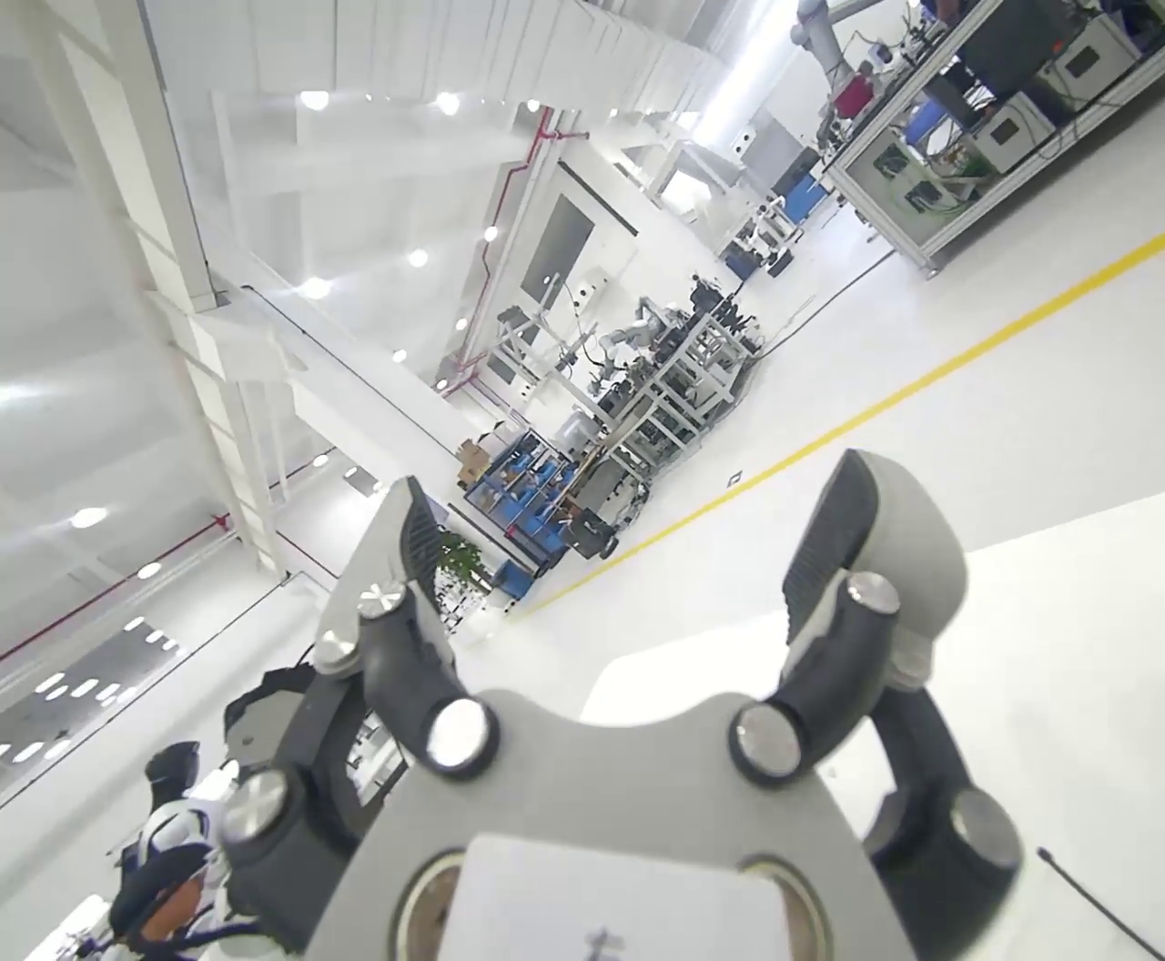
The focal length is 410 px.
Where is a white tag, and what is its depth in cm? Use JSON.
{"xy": [528, 899], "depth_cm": 4.1}
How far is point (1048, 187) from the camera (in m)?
2.075
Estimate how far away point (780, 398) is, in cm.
313.0
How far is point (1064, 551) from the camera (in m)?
0.314
